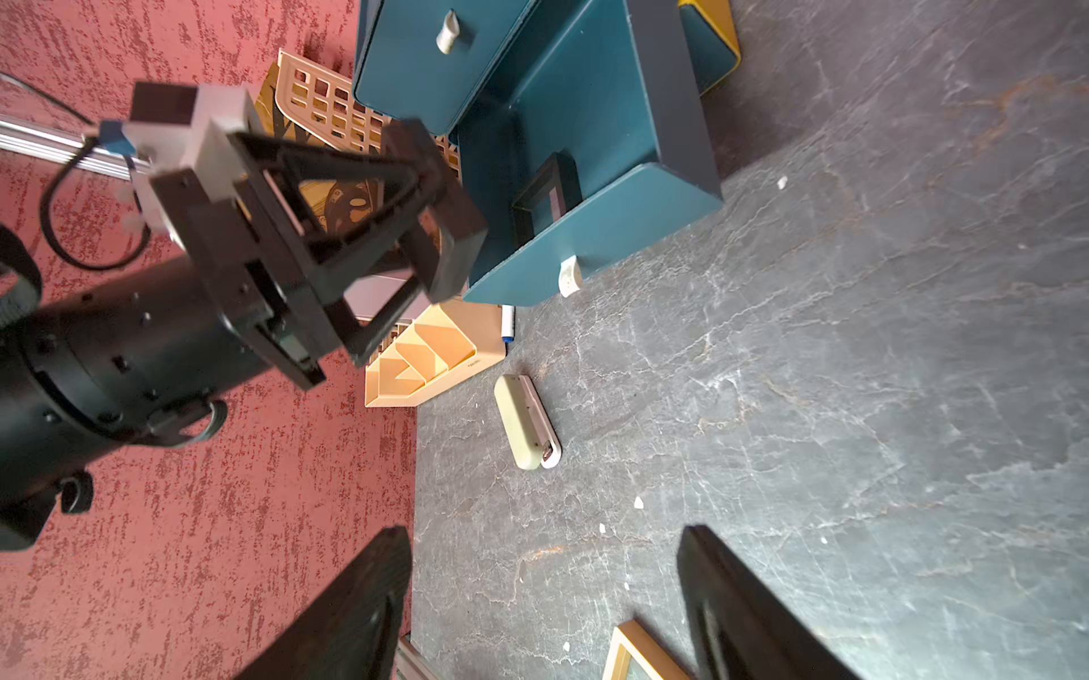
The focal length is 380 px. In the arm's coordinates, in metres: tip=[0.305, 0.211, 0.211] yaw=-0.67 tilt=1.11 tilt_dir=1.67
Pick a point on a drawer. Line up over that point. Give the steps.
Drawer: pixel (410, 81)
Going straight down, the gripper lands at: (838, 487)
Gap right in the image: about -0.160 m
Gap up in the image: about 0.260 m
Image right, in the arm's axes = (cos(yaw), sin(yaw)) = (cos(-0.67), sin(-0.67)) = (0.784, -0.621)
Image up, in the arm's axes = (-sin(yaw), cos(yaw)) = (0.621, 0.784)
Move = gap right * image right + gap up * image up = -0.160 * (0.784, -0.621) + 0.260 * (0.621, 0.784) = (0.036, 0.303) m
New position = tip + move = (0.305, 0.211) + (0.036, 0.303) = (0.341, 0.514) m
Length of the move = sqrt(0.036^2 + 0.303^2) = 0.305 m
Lined up before the move (within 0.02 m)? 0.305 >= 0.02, so no
